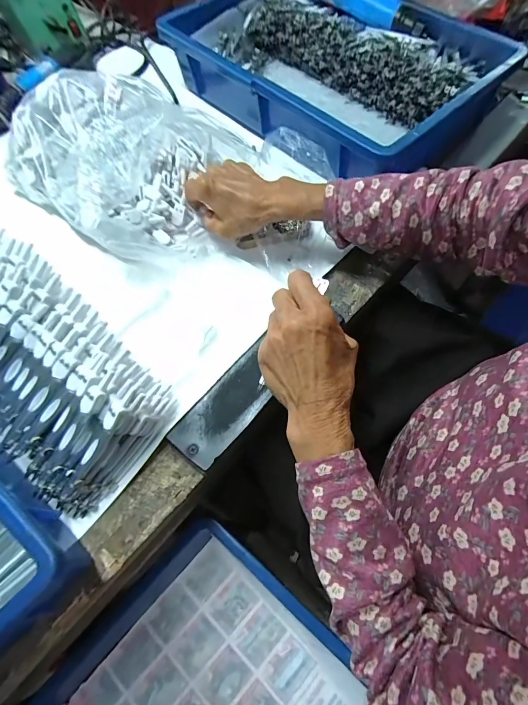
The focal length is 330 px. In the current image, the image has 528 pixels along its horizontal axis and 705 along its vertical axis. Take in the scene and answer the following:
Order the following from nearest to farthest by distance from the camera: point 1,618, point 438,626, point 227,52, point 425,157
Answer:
1. point 438,626
2. point 1,618
3. point 425,157
4. point 227,52

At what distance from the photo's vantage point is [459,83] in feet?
1.524

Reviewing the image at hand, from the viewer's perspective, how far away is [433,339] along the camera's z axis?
40.9 centimetres

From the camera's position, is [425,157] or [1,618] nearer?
[1,618]

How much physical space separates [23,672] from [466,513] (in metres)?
0.371

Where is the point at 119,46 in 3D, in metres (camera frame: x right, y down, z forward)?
(-0.258, -0.552, 0.748)

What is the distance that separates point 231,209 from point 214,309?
0.105 meters

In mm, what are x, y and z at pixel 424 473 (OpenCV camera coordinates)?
(152, 116, 282)

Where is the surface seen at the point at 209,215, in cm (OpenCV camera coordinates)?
(-5.8, -14.8, 41.8)

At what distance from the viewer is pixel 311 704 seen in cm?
32.3

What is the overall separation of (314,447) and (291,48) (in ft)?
2.256

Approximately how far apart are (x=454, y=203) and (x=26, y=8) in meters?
0.782

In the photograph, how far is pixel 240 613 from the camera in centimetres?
37.3

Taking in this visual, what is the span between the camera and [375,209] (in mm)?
339

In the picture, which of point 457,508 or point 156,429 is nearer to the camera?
point 457,508

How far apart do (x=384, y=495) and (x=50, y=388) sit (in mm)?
330

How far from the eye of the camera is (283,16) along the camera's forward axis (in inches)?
24.66

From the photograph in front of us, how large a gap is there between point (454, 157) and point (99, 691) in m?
0.833

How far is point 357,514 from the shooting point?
21.2cm

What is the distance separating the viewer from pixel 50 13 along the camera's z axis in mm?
693

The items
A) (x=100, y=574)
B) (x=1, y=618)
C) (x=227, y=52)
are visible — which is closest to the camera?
(x=1, y=618)

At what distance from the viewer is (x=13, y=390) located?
332 millimetres

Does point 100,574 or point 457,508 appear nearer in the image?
point 457,508
